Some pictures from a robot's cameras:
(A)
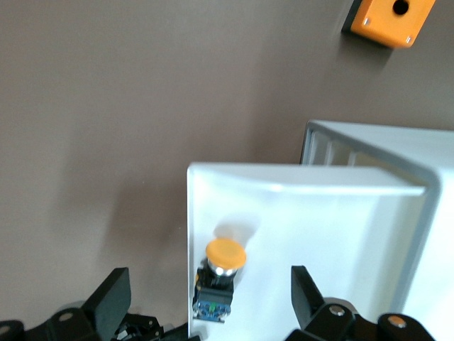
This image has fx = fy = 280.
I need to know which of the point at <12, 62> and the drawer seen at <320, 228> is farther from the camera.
the point at <12, 62>

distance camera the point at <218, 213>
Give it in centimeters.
24.1cm

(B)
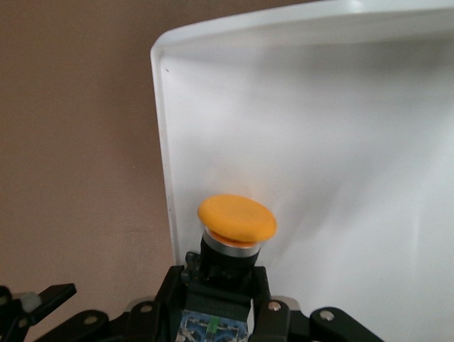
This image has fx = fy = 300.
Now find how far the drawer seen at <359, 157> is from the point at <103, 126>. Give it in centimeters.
31.1cm

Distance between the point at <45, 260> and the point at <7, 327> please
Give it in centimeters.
25.8cm

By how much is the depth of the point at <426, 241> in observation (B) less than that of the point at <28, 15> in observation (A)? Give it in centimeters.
23.1cm

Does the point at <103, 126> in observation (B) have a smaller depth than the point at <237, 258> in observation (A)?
no

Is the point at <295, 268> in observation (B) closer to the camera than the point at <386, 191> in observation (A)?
yes

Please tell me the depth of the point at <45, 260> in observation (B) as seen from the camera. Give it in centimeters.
41.3cm

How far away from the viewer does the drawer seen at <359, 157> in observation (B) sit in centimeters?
13.7cm

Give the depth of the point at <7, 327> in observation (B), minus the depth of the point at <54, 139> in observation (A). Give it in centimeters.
-25.3cm

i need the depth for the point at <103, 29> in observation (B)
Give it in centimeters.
33.4cm

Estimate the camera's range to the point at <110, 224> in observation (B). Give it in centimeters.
39.7cm

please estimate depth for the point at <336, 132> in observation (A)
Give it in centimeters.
34.0cm

